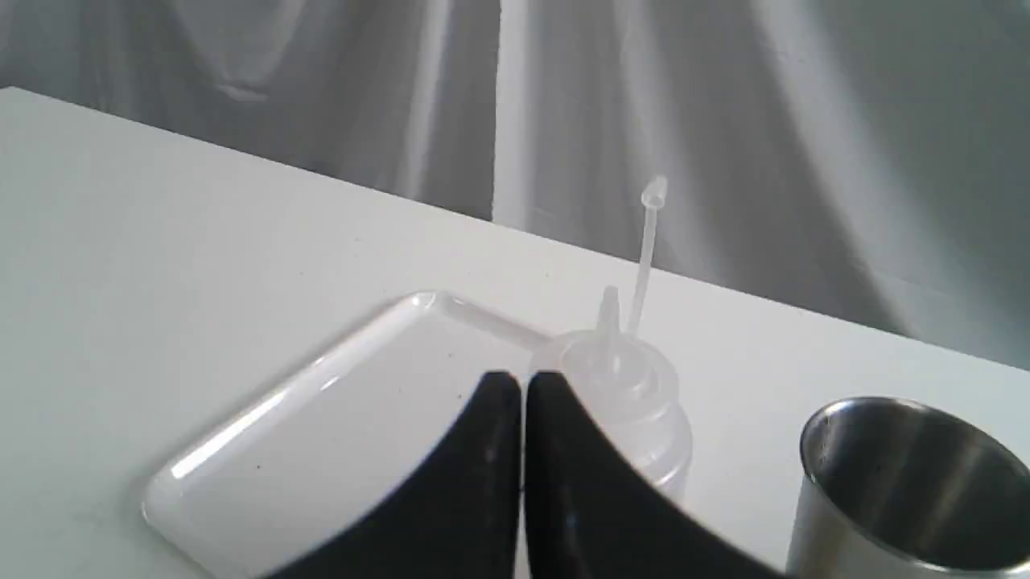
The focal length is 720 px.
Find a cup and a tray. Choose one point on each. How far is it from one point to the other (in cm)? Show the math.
Cup: pixel (913, 503), depth ≈ 32.0 cm
Tray: pixel (273, 483), depth ≈ 41.1 cm
Gap across the image ≈ 31.4 cm
Depth gap = 41.1 − 32.0 = 9.1 cm
Straight-line distance = √(gap across the image² + depth gap²) = √(31.4² + 9.1²) = 32.7 cm
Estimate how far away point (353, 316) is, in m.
0.555
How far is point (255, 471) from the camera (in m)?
0.418
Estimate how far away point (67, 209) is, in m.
0.649
